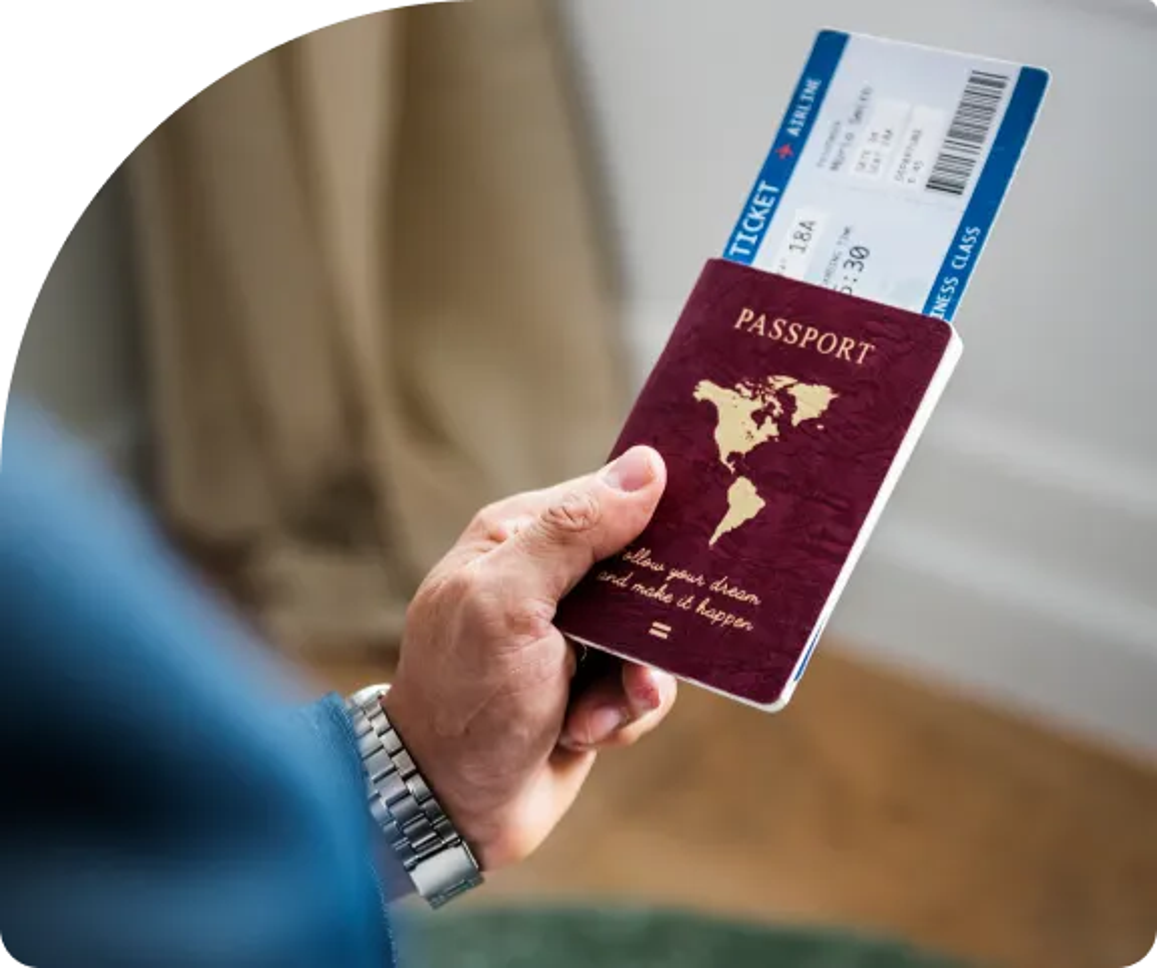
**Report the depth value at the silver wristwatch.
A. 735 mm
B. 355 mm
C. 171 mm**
A. 735 mm

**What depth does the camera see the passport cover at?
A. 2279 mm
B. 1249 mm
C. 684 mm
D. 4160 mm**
C. 684 mm

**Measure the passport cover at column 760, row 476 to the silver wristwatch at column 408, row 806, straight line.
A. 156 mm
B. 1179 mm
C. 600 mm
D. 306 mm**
A. 156 mm

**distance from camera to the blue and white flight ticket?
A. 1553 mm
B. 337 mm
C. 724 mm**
C. 724 mm

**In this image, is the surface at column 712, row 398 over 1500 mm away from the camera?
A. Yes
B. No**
B. No

